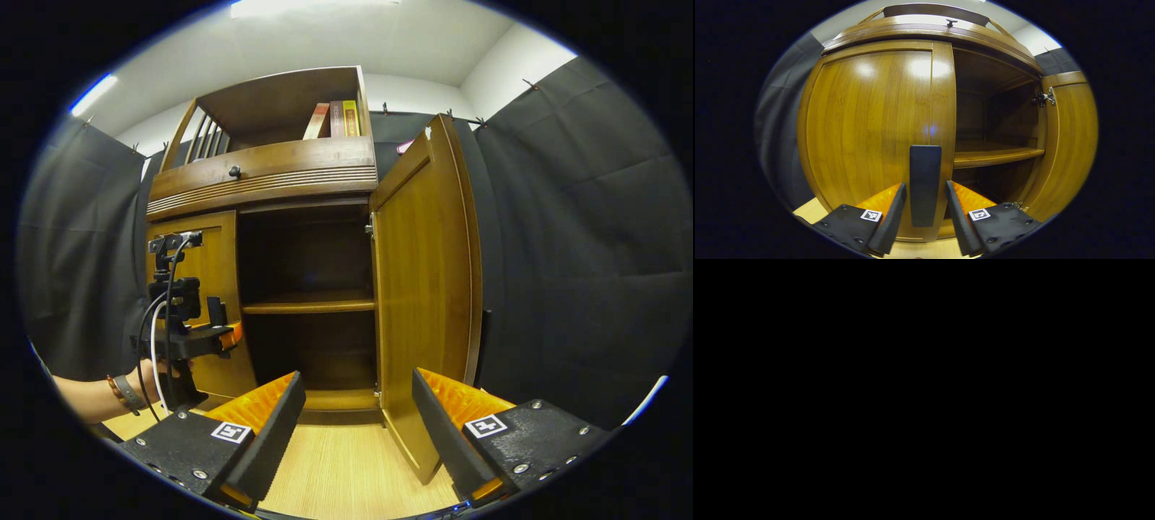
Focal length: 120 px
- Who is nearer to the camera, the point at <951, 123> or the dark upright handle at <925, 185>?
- the dark upright handle at <925, 185>
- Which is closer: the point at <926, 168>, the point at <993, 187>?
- the point at <926, 168>
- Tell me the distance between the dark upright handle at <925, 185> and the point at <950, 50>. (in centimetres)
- 22.7 centimetres
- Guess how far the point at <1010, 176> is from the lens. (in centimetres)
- 28.6 centimetres
